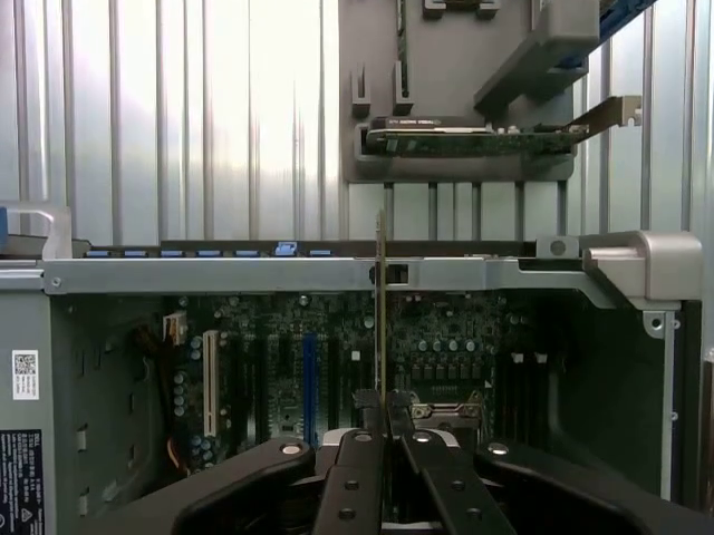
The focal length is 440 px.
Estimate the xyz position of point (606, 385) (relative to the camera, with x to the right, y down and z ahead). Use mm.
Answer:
(173, 77, 300)

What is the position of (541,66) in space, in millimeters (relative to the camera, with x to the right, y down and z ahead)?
(124, -138, 291)

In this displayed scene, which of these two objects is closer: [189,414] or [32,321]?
[32,321]

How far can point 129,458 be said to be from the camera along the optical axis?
1.024ft

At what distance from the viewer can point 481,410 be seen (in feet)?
1.24

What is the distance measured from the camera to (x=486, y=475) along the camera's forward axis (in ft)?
0.32

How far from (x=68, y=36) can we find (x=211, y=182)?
0.17 meters

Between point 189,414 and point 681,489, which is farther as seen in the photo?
point 189,414

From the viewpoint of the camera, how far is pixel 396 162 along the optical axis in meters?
0.38

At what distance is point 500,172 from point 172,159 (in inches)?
11.39

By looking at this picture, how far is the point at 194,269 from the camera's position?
8.64 inches

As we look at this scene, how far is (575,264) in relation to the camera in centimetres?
24.5

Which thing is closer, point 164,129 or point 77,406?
point 77,406

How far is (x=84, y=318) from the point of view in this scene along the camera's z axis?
25.1 cm

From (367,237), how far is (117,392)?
8.88 inches

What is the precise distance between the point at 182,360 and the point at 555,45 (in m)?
0.35

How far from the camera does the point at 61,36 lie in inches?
14.75

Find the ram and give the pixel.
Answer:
(379, 302)
